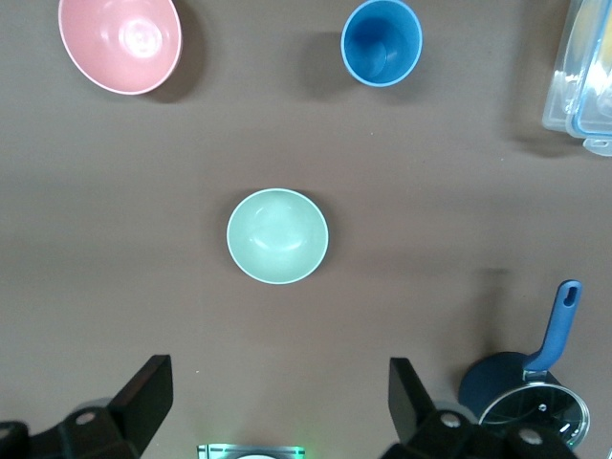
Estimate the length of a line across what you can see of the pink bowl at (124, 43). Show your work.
Real size: about 13.1 cm
Edge pixels: (65, 47), (181, 47)
Size in the image = 181 - 65 = 116 px
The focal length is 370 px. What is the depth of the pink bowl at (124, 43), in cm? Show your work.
Depth = focal length * real size / size in the image = 370 * 13.1 / 116 = 41.8 cm
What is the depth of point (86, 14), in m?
0.425
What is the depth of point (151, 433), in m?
0.131
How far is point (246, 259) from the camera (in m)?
0.524
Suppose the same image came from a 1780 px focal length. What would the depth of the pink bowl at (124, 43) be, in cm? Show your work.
Depth = focal length * real size / size in the image = 1780 * 13.1 / 116 = 201.0 cm
